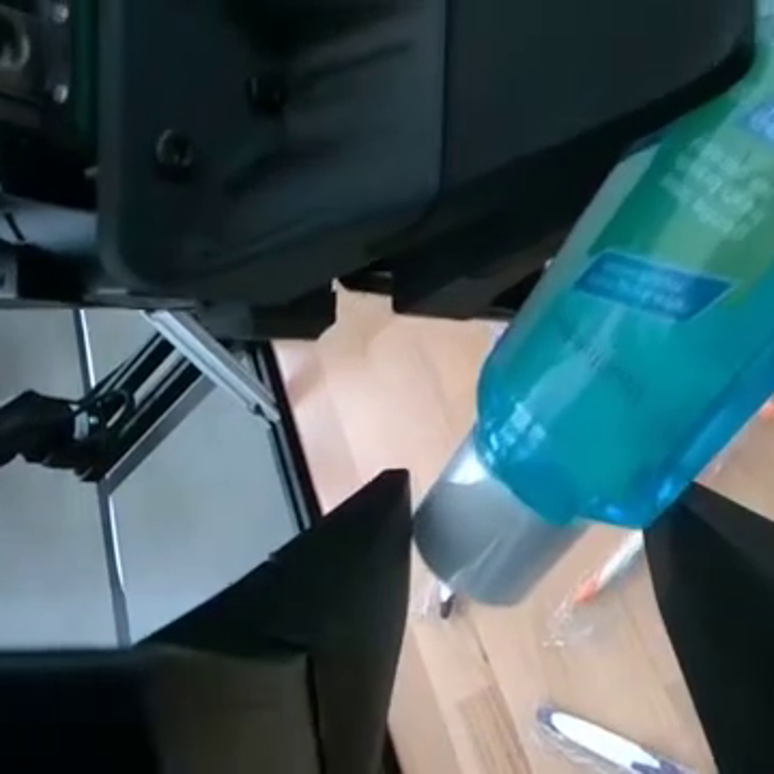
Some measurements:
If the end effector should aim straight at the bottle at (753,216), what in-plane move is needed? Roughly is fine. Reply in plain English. 2 centimeters to the right and 5 centimeters up to line up with the bottle at (753,216).
